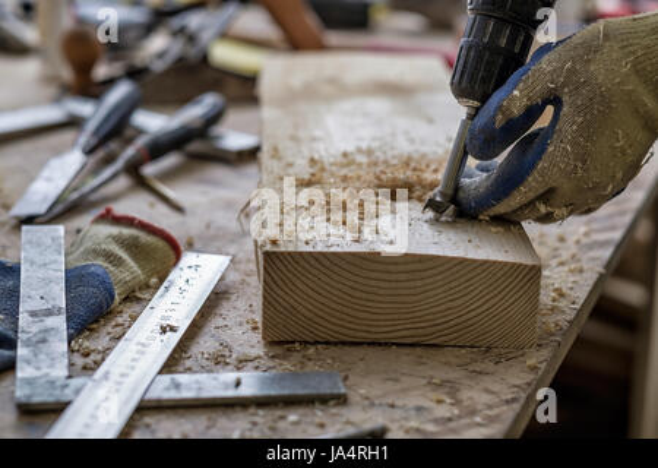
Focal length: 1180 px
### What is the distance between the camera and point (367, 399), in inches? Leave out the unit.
25.9

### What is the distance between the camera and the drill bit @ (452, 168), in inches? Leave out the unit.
29.2

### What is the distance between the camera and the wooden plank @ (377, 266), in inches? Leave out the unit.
27.0

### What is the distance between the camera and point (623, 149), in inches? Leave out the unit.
26.8

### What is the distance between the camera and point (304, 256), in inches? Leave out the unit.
27.0

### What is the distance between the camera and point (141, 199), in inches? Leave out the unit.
36.6

